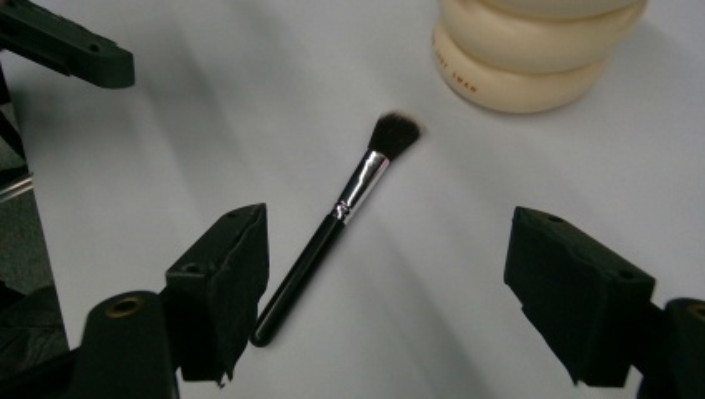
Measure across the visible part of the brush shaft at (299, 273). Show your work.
Real size ~ 7.4 cm
Edge pixels: (254, 344), (335, 220)
Size in pixels = sqrt((335 - 254)**2 + (344 - 220)**2) = 148 px
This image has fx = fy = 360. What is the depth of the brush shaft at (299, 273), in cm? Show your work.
Distance from the camera = focal length * real size / size in pixels = 360 * 7.4 / 148 = 18.0 cm
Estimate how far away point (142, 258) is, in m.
0.210
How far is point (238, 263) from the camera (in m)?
0.078
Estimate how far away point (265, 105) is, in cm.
24.6
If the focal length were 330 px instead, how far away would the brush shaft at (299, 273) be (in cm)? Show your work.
Distance from the camera = focal length * real size / size in pixels = 330 * 7.4 / 148 = 16.5 cm
